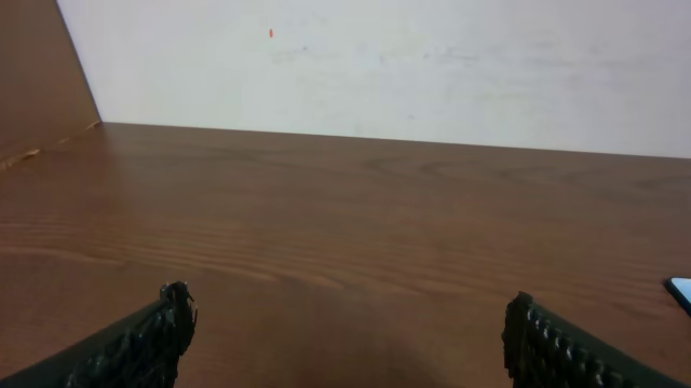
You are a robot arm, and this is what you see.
if the hand moves 400 millimetres straight ahead, does it still fall short of the phone at (673, 286)
no

Is the gripper currently to the right of the phone at (673, 286), so that it must move left?
no

